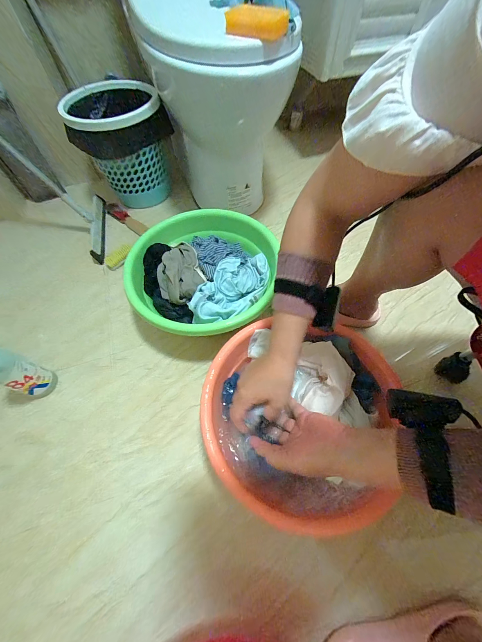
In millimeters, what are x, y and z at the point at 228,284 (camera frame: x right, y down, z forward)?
(-30, -84, 565)

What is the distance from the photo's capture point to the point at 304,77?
77.1 cm

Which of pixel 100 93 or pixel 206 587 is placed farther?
pixel 100 93

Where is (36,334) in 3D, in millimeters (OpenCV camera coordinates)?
(-508, 34, 613)

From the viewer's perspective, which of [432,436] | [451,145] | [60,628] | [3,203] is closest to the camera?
[451,145]

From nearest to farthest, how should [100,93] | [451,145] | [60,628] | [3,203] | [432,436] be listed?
[451,145] < [432,436] < [60,628] < [100,93] < [3,203]

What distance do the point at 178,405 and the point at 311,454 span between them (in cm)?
32.3

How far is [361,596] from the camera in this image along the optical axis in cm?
38.9

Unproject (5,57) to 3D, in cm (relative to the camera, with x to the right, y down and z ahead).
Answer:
(-61.5, -68.7, 64.3)

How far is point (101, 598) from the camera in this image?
0.39 meters

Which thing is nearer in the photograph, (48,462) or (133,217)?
(48,462)

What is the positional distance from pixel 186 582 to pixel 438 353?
26.41 inches

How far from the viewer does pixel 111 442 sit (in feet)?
1.66

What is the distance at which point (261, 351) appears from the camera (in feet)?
1.63

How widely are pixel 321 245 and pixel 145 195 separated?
0.73 m

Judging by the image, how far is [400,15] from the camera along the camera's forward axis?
0.65 m

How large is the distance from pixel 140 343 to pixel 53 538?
14.91 inches

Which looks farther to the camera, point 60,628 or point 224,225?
point 224,225

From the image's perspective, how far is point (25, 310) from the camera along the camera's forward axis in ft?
2.13

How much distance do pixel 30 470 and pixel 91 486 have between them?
13.2 centimetres

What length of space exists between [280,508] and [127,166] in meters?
0.90

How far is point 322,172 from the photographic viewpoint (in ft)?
0.96

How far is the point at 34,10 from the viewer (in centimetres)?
71.0
